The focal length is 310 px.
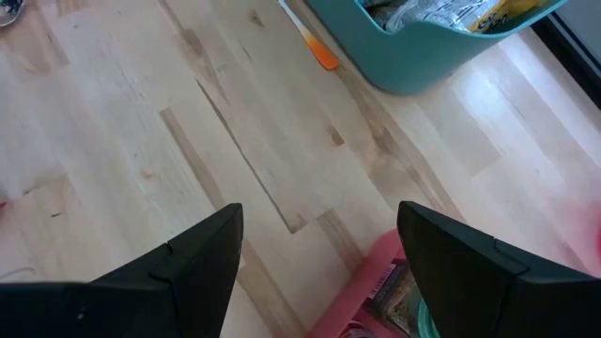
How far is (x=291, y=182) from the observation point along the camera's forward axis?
0.889 ft

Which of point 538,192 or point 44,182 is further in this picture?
point 538,192

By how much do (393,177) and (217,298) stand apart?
23.1 centimetres

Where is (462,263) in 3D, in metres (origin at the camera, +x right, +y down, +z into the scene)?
(0.042, 0.025, 0.079)

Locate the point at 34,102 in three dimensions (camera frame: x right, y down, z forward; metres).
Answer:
(-0.227, -0.055, 0.259)

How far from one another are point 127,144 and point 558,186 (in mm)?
412

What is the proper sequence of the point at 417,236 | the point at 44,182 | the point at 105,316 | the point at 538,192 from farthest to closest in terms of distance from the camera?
the point at 538,192
the point at 44,182
the point at 417,236
the point at 105,316

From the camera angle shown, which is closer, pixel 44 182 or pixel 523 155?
pixel 44 182

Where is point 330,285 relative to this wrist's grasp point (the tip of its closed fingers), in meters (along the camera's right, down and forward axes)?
(0.015, 0.080, 0.144)

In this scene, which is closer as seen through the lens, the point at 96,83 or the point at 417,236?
the point at 417,236

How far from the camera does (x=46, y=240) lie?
23.5 centimetres

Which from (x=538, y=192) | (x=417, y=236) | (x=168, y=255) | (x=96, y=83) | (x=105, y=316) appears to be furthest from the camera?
(x=538, y=192)

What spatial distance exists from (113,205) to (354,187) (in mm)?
204

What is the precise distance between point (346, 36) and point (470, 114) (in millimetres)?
152

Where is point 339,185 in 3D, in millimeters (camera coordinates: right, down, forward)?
(36, 16, 276)

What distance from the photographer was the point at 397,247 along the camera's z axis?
0.216 metres

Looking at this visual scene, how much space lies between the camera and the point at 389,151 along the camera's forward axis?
29.0 cm

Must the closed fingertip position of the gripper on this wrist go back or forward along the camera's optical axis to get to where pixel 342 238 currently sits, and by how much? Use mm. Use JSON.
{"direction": "forward", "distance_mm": 155}

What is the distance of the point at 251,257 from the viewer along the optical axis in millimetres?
251

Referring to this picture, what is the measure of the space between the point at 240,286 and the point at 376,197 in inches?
5.47

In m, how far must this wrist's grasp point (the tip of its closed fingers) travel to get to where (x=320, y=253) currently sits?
0.160

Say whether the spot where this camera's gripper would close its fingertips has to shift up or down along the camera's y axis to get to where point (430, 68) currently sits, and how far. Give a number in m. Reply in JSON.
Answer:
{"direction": "up", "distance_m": 0.097}

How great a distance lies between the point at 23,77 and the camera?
0.865ft

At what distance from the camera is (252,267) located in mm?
250

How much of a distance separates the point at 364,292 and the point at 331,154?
0.409 ft

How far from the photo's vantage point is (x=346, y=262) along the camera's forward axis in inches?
10.23

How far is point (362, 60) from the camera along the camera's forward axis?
282 mm
